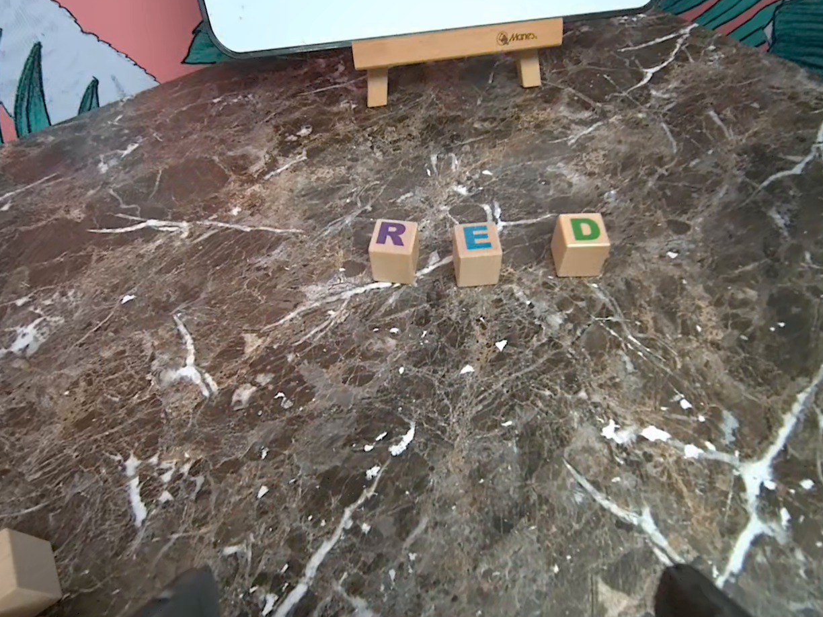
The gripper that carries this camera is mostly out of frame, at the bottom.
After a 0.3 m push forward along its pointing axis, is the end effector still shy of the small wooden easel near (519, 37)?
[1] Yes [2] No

[1] Yes

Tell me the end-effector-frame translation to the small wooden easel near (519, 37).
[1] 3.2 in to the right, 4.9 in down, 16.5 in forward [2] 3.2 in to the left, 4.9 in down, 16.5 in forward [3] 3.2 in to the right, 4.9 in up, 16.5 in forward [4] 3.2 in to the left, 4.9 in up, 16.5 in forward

[3] 3.2 in to the right, 4.9 in up, 16.5 in forward

